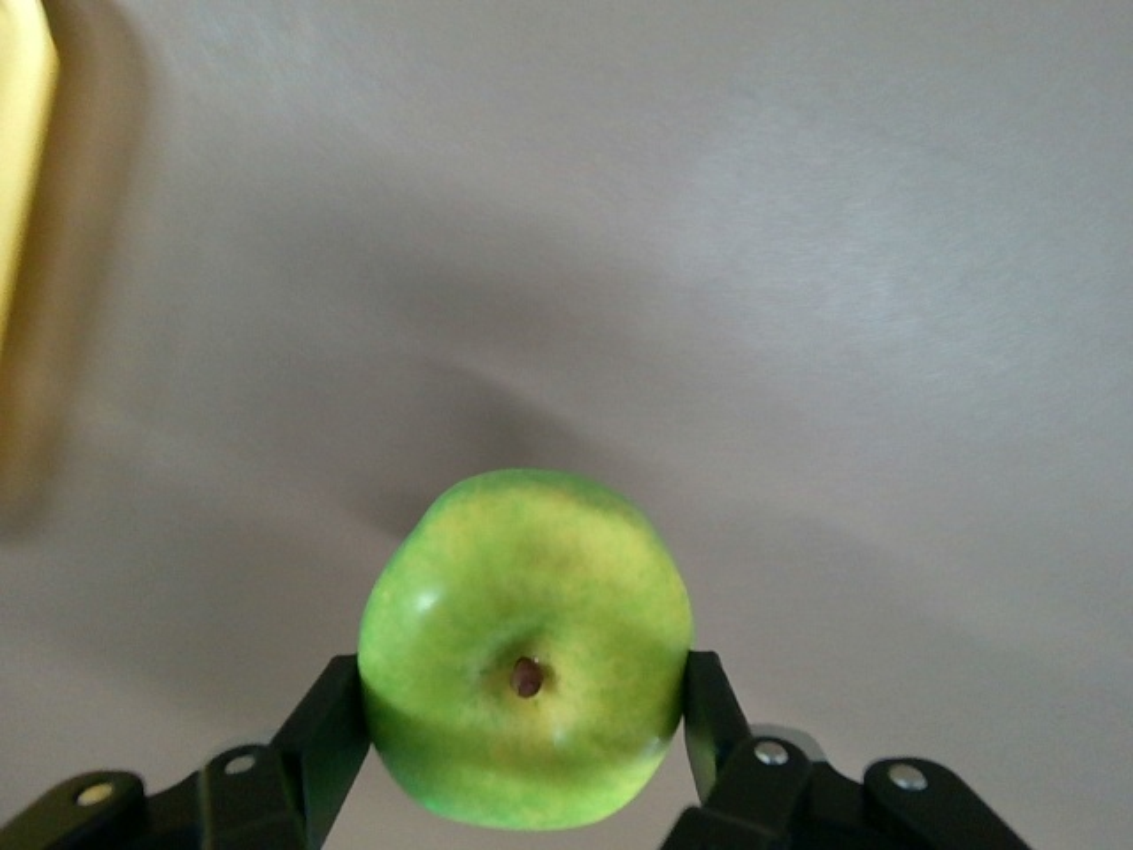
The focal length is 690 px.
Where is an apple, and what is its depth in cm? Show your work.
Position in the image: (524, 641)
Endpoints: (362, 624), (683, 673)
Apparent size = sqrt((683 - 362)^2 + (673 - 624)^2) = 325 px
Physical size: about 6.5 cm
Distance = focal length * physical size / apparent size = 690 * 6.5 / 325 = 13.8 cm
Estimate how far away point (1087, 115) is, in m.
0.231
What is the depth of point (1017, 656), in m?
0.276
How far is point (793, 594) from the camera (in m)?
0.283
